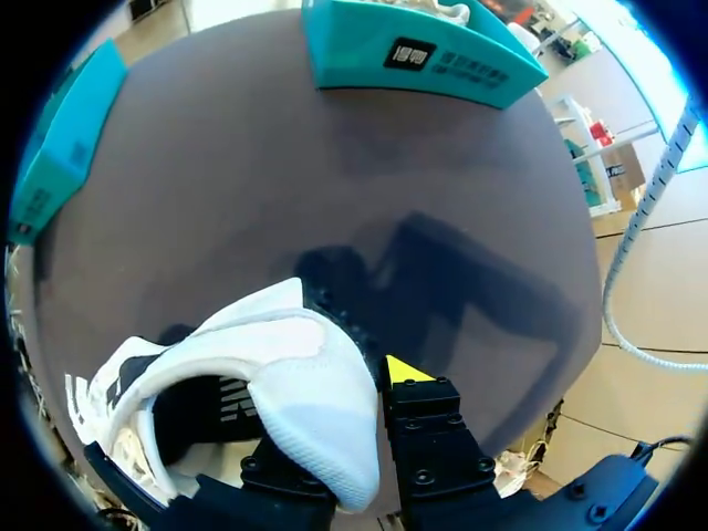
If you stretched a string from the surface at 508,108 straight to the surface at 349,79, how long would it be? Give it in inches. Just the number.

13.7

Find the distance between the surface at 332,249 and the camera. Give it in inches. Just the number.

9.0

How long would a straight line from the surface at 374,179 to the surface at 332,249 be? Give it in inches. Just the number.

3.6

